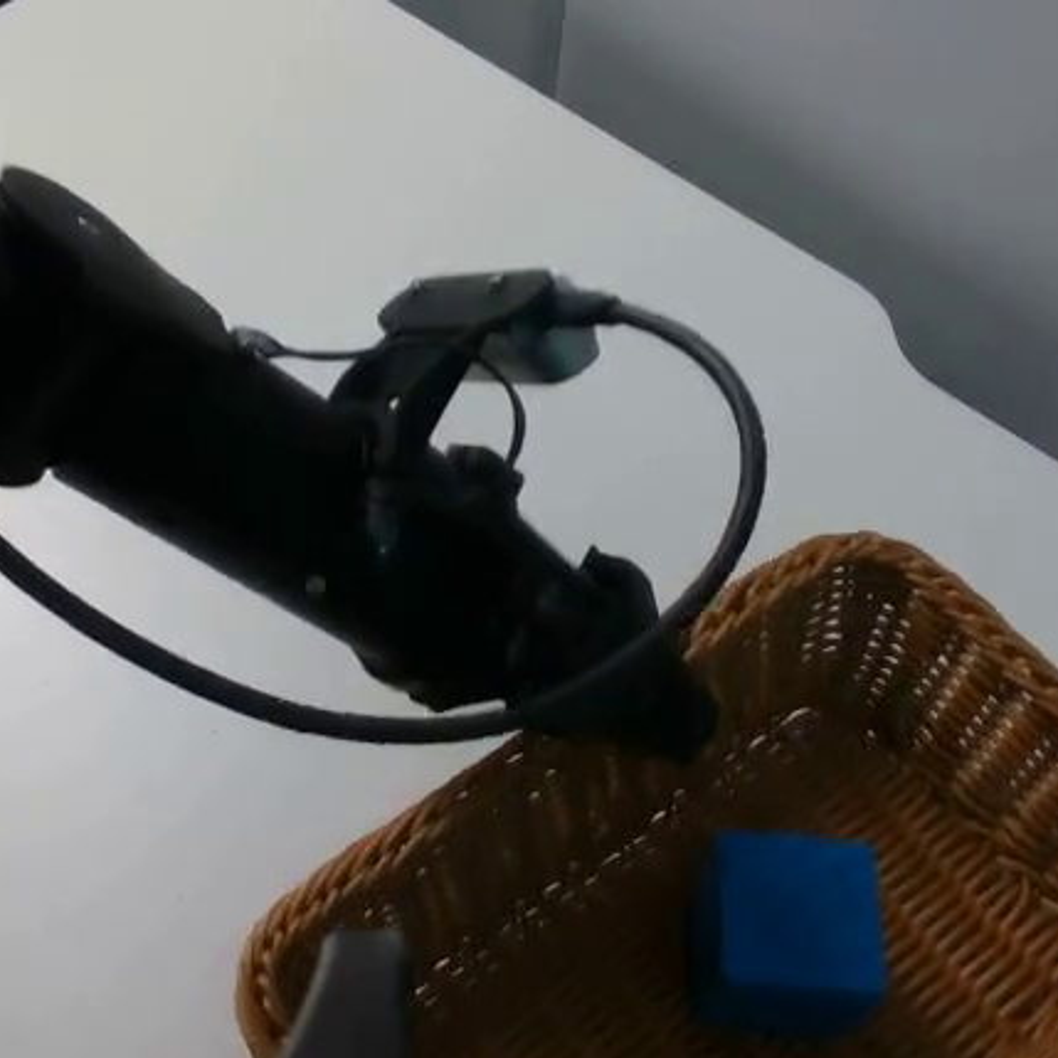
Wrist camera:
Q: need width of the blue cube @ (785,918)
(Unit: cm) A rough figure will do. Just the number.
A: 6
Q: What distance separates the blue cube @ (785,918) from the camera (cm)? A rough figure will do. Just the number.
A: 47
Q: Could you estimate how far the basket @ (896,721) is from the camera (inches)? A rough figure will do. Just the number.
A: 22
